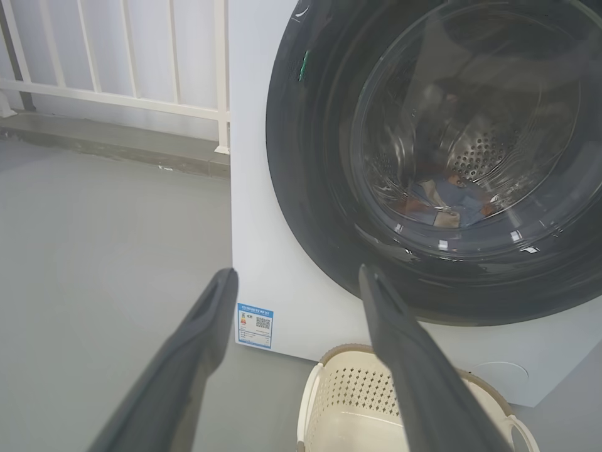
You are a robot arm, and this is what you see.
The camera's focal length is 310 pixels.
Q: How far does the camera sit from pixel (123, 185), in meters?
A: 1.132
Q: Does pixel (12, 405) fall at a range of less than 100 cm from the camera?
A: Yes
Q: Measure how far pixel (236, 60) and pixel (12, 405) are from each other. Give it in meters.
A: 0.643
